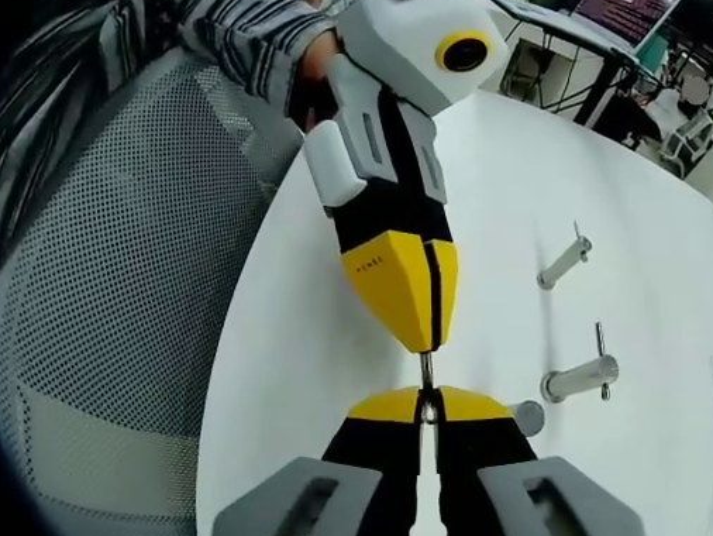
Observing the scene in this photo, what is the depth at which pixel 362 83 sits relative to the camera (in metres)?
0.115

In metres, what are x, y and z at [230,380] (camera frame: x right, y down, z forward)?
(-0.090, 0.077, 0.185)

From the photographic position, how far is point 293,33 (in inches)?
4.94

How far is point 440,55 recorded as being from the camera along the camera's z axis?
10.8cm

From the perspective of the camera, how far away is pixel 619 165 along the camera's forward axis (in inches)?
13.31

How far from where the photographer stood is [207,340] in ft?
0.746

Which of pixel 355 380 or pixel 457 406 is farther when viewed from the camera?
pixel 355 380

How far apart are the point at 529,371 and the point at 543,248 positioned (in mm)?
123

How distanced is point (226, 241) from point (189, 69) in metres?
0.164

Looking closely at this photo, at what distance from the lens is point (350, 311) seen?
21.3 cm

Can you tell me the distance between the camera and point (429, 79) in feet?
0.412

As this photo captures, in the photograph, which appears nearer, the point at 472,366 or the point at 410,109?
the point at 410,109

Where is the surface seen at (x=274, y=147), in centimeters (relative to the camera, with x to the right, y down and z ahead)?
(-9.1, -12.4, 29.1)

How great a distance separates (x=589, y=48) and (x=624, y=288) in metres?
0.497

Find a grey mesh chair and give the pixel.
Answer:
[86, 336]

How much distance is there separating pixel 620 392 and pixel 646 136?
7.537 feet

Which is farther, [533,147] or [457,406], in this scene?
[533,147]

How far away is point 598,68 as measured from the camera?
40.99 inches

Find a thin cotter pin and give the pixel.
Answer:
(426, 373)
